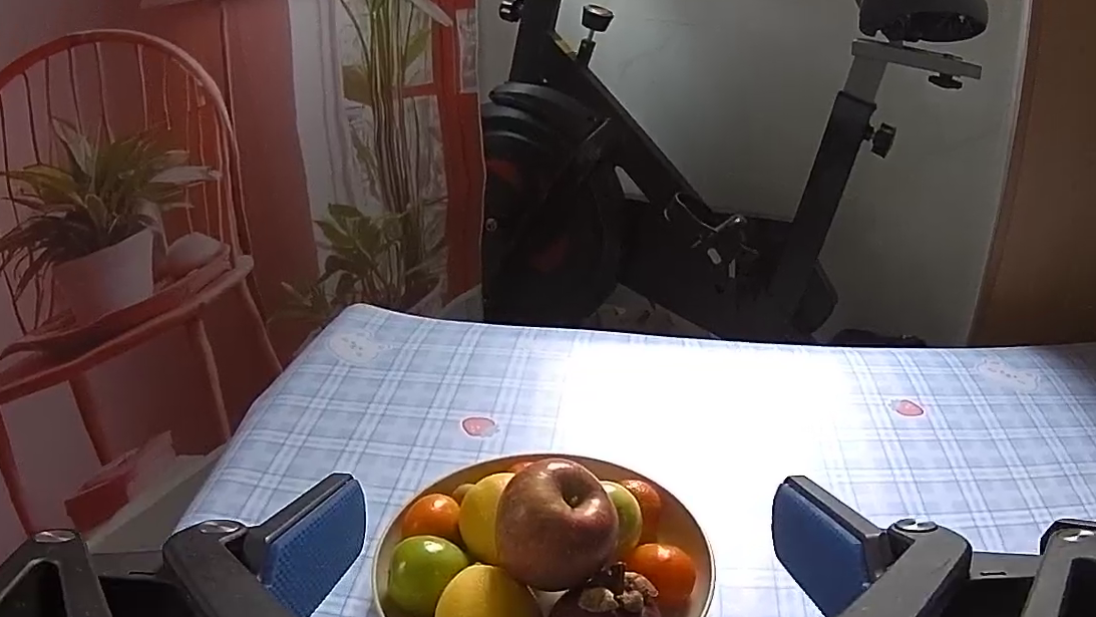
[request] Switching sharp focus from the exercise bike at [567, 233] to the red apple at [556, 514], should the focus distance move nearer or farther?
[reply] Nearer.
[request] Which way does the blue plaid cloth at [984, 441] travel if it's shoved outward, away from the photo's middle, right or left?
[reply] Right.
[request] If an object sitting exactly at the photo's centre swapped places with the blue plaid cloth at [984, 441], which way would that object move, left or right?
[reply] Right.
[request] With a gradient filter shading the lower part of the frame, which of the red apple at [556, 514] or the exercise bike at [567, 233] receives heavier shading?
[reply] The red apple.
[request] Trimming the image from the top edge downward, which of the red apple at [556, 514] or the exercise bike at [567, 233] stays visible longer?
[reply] The red apple.
